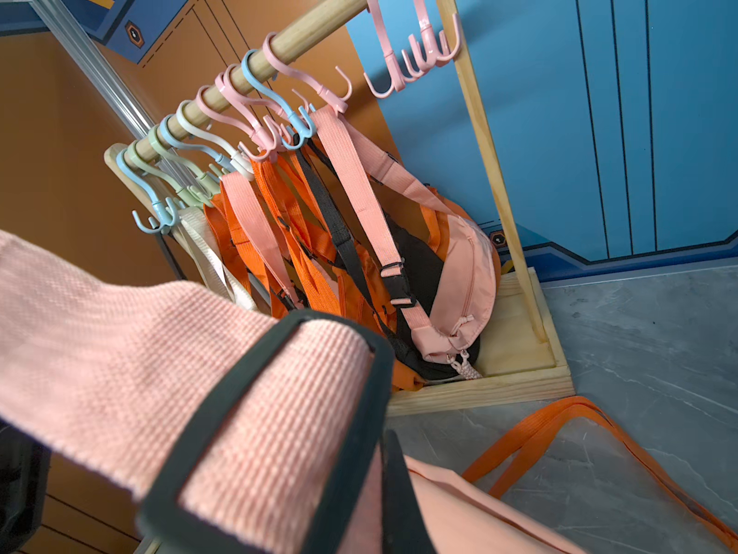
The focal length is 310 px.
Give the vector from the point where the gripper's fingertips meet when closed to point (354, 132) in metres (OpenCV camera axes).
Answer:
(-0.023, -0.239, 0.339)

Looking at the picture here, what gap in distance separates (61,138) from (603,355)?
1.15 metres

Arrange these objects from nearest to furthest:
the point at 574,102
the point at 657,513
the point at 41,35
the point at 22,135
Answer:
1. the point at 657,513
2. the point at 574,102
3. the point at 22,135
4. the point at 41,35

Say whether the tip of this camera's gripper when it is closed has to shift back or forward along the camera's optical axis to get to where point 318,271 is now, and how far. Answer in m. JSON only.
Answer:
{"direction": "forward", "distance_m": 0.332}

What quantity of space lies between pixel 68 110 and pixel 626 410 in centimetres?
119.3

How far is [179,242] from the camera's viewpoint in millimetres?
556

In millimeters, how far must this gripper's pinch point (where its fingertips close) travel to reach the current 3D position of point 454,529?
226

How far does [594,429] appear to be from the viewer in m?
0.42

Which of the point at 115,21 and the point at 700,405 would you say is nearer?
the point at 700,405

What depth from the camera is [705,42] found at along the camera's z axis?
15.26 inches

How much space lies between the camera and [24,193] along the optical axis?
64.3cm

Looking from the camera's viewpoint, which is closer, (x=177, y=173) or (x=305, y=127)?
(x=305, y=127)

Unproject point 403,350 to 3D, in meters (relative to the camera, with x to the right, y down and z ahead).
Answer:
(0.053, 0.102, 0.471)

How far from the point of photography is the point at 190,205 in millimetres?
533

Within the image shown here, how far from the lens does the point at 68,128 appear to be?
2.327 feet

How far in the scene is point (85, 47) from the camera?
728 millimetres

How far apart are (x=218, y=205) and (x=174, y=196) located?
3.85 inches

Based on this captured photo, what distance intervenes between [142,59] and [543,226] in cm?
94.7

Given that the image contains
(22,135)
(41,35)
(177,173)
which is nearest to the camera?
(177,173)

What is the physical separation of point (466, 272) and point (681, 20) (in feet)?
1.38

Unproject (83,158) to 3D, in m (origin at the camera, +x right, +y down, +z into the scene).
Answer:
(-0.651, -0.253, 0.725)

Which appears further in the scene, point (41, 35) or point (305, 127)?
point (41, 35)

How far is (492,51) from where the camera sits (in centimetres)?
47.4

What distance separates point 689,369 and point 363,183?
509 mm

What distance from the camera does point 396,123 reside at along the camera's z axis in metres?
0.59

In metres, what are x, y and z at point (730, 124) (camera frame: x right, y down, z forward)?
(0.522, -0.204, 0.424)

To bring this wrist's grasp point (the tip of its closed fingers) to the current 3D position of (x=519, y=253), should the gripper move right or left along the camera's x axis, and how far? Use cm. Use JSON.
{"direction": "right", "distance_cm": 21.4}
